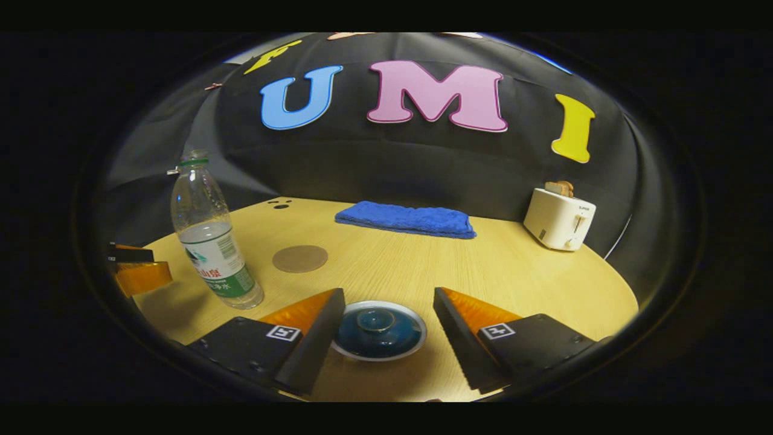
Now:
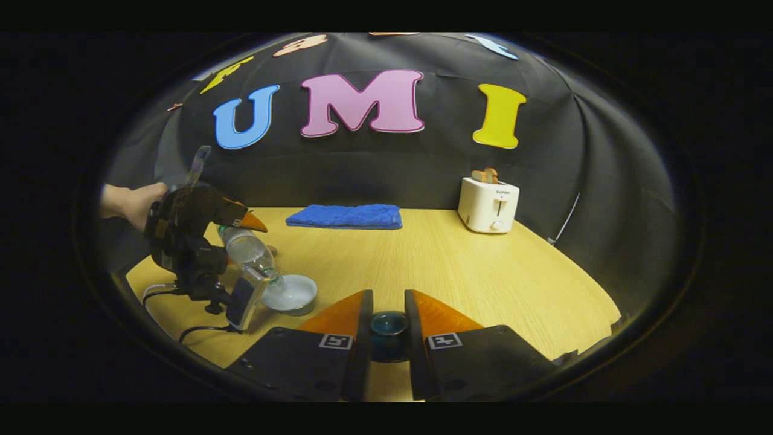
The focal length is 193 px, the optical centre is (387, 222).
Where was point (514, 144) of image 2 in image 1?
[587, 158]
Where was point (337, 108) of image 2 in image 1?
[413, 95]
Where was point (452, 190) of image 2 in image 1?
[521, 200]
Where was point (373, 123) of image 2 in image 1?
[453, 116]
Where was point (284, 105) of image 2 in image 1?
[348, 86]
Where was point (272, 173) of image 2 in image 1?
[325, 159]
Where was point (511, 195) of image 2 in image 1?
[590, 212]
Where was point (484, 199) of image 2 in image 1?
[566, 214]
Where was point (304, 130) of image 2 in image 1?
[371, 115]
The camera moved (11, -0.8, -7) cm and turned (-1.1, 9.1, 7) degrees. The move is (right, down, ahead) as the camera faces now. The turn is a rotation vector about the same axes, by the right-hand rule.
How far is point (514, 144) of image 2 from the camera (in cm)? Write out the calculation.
Match in image 1: (587, 158)
Lens distortion: too large to triangulate
Depth by eye ≈ 50.3 cm
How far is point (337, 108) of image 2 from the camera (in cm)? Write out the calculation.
Match in image 1: (413, 95)
Lens distortion: too large to triangulate
Depth by eye ≈ 51.0 cm
